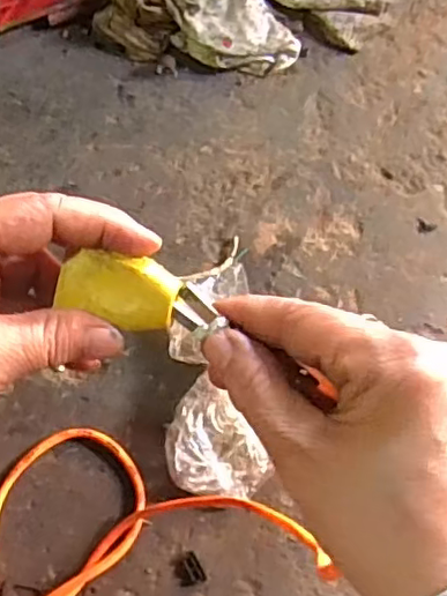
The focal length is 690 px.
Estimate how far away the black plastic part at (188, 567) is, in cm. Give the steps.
Opposite edges: (180, 554), (196, 585)
Physical size: about 3.5 cm
Apparent size = sqrt((196 - 180)^2 + (585 - 554)^2) = 35 px
Depth = focal length * physical size / apparent size = 690 * 3.5 / 35 = 69.0 cm
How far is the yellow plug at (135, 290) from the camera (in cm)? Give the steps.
Opposite edges: (55, 289), (218, 313)
Physical size: about 6.2 cm
Apparent size = sqrt((218 - 55)^2 + (313 - 289)^2) = 165 px
Depth = focal length * physical size / apparent size = 690 * 6.2 / 165 = 25.9 cm
